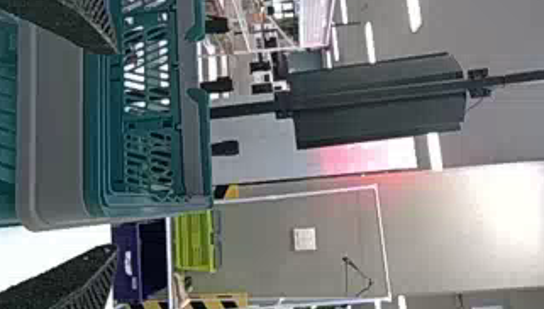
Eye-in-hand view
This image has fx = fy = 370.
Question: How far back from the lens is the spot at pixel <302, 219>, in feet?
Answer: about 7.1ft

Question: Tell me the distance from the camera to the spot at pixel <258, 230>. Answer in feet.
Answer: about 7.2ft

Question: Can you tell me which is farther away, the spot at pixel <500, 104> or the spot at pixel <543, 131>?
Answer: the spot at pixel <500, 104>

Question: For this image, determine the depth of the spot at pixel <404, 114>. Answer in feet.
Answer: about 5.0ft

